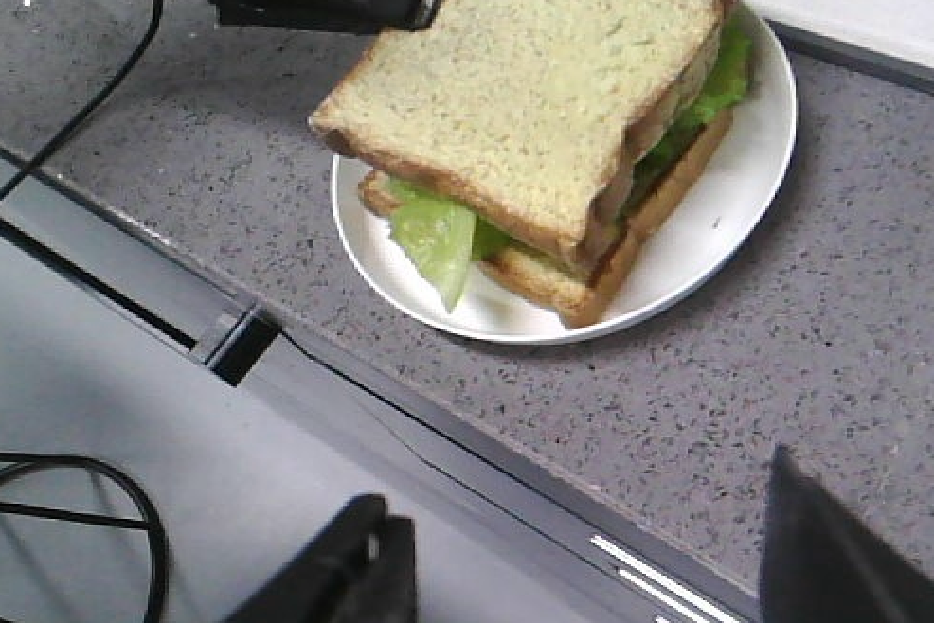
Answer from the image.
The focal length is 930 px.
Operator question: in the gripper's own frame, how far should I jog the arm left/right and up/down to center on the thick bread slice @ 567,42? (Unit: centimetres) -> The gripper should go 0.4 cm to the left and 4.2 cm up.
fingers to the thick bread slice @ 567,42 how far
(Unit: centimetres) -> My estimate: 23.1 cm.
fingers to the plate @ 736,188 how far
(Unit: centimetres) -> My estimate: 24.5 cm.
